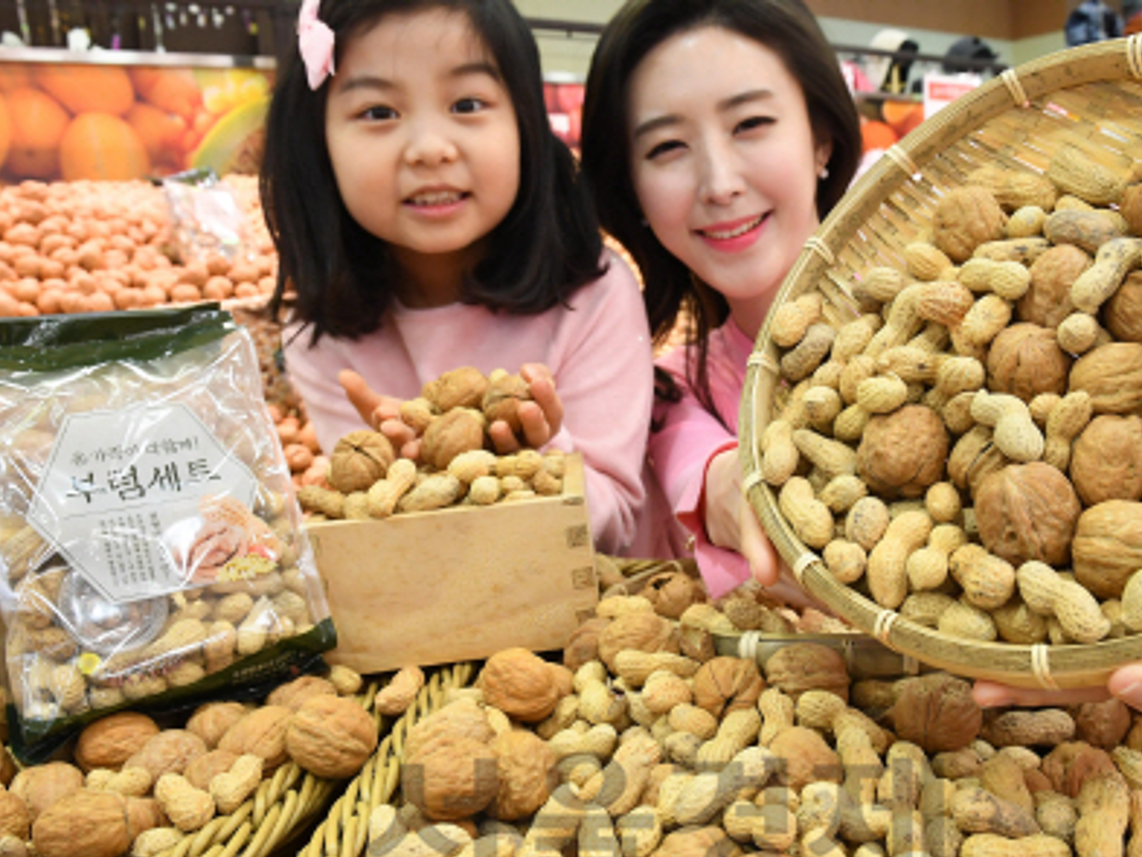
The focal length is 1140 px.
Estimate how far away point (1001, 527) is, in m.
0.523
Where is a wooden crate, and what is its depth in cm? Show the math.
Pixel: (460, 579)
Opposite edges: (329, 602), (591, 556)
Span in the image = sqrt((591 - 329)**2 + (602 - 556)**2) = 266 px
Physical span ~ 15.7 cm
Depth = focal length * physical span / span in the image = 1140 * 15.7 / 266 = 67.3 cm
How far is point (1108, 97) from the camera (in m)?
0.655
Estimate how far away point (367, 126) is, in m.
0.810
